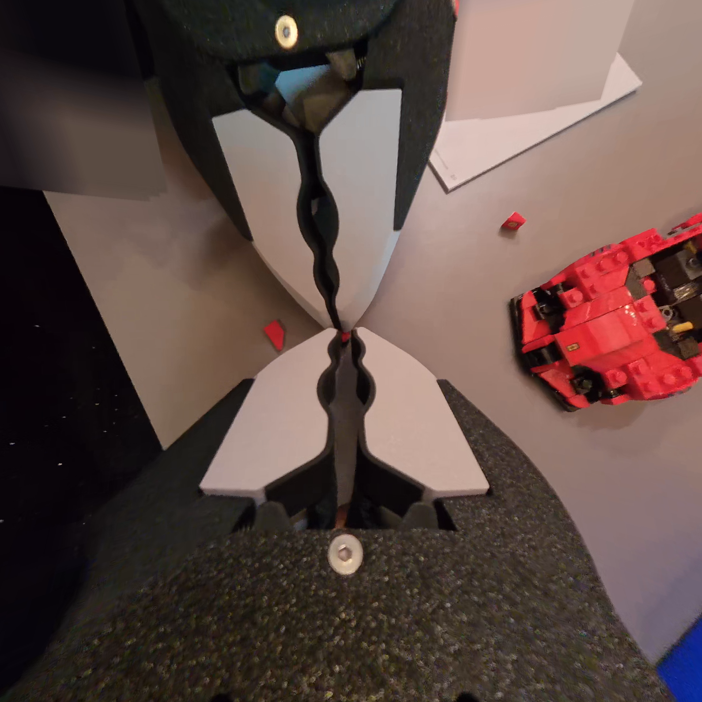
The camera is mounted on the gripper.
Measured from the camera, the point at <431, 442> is 7 cm away.
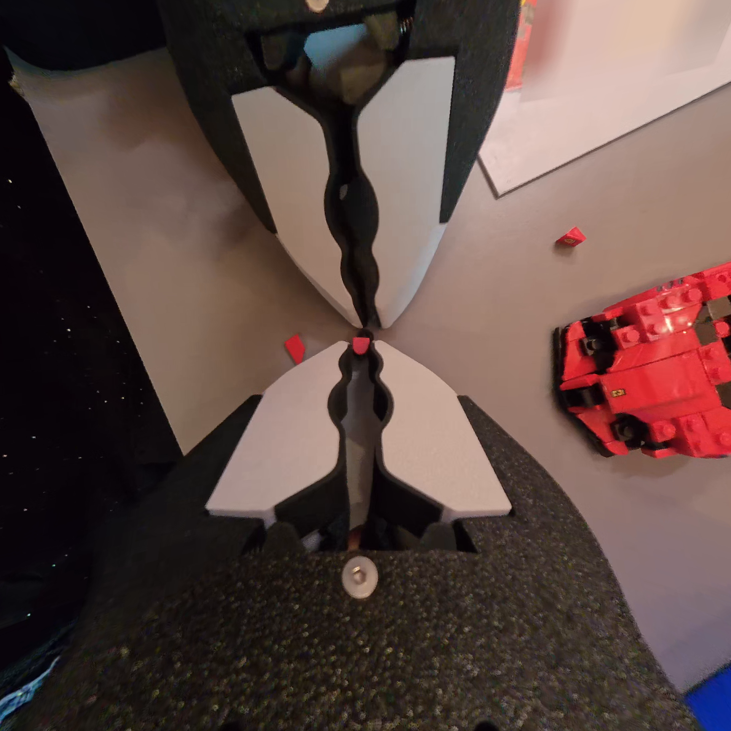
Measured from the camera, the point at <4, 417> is 16 cm away.
